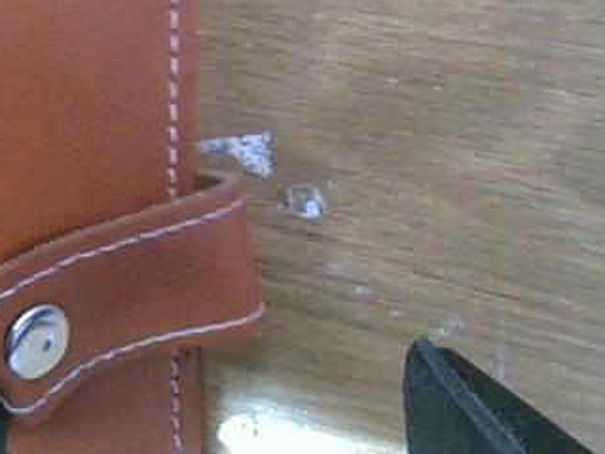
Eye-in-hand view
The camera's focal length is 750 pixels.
Input: How far into the scene is pixel column 435, row 90, counting from the camera? Answer in centimeters.
Output: 11.1cm
Input: What depth would a depth sensor at the camera report for pixel column 480, row 342? Answer in centimeters.
Output: 11.7cm
Input: how far away is pixel column 514, row 160 from pixel column 480, row 342
Answer in centimeters.
Output: 2.8cm
Input: Distance between pixel column 537, row 175 and pixel column 435, row 90 please
Answer in centimeters.
Output: 1.9cm
Input: Is pixel column 458, row 124 in excess of 20cm from the lens? Write 1 for yes and 0 for no.
Output: 0
